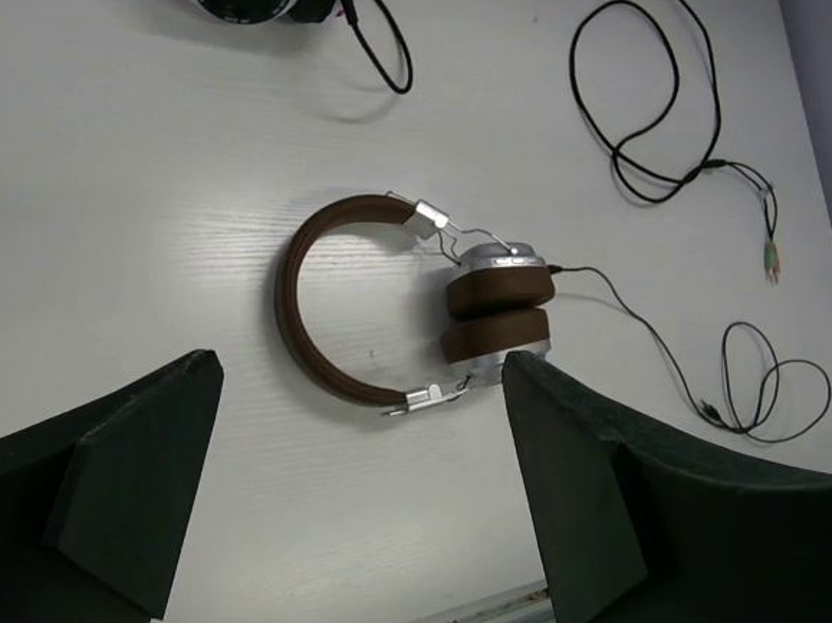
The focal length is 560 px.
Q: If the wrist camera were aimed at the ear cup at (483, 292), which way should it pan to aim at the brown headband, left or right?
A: left
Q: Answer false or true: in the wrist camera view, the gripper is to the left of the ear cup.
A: true
